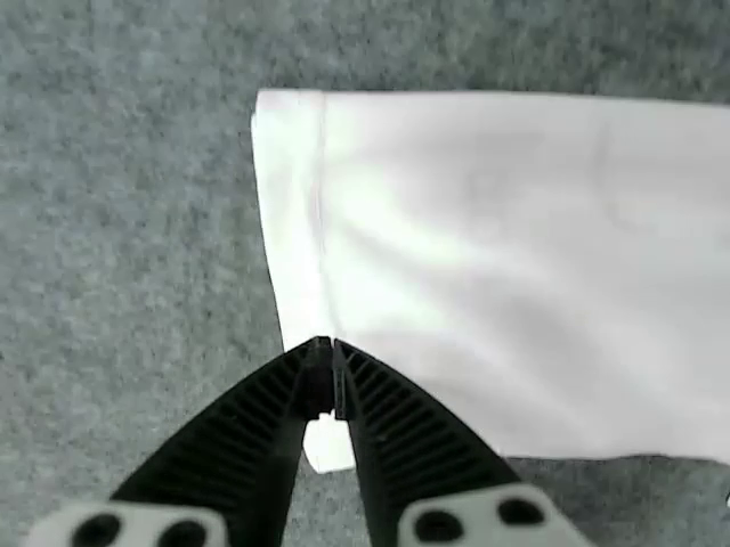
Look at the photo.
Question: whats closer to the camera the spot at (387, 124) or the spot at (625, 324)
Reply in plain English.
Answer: For the spot at (387, 124) versus the spot at (625, 324), closer to the camera is the spot at (387, 124).

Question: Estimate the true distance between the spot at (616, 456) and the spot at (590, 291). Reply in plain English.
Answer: As the crow flies, the spot at (616, 456) to the spot at (590, 291) is 0.082 metres.

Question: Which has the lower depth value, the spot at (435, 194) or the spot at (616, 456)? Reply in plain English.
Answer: Of the spot at (616, 456) and the spot at (435, 194), the one nearer the lens is the spot at (435, 194).

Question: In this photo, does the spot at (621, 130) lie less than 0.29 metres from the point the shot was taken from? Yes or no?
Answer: Yes.

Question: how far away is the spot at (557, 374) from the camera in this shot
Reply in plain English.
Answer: In this image, the depth of the spot at (557, 374) is roughly 0.186 metres.

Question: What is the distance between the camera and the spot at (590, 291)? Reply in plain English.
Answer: The spot at (590, 291) appears at a camera distance of 0.175 metres.

